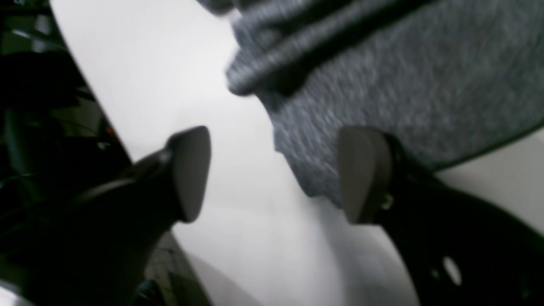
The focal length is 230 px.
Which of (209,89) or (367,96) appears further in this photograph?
(209,89)

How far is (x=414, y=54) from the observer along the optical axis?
0.11 metres

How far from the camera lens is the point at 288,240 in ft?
0.68

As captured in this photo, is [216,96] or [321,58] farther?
[216,96]

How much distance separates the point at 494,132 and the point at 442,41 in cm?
4.8

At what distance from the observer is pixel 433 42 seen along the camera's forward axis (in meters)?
0.11

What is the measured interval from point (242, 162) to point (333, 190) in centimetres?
9.5

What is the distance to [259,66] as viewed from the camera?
0.455ft

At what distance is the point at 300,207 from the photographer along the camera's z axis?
0.618 ft

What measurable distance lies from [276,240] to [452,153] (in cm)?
15.6

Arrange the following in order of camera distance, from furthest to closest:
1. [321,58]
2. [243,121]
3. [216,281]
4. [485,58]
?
1. [216,281]
2. [243,121]
3. [321,58]
4. [485,58]

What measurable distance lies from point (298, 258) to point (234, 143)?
0.389ft

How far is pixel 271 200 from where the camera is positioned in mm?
207

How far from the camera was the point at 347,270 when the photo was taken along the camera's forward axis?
0.576ft

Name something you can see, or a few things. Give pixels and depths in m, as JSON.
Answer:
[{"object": "t-shirt", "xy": [403, 85], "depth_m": 0.118}]

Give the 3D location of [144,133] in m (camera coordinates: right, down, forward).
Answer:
(-0.180, -0.030, 0.313)

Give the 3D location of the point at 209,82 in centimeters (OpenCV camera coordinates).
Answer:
(-6.3, -6.9, 21.7)

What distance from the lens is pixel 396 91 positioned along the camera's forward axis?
4.76 inches
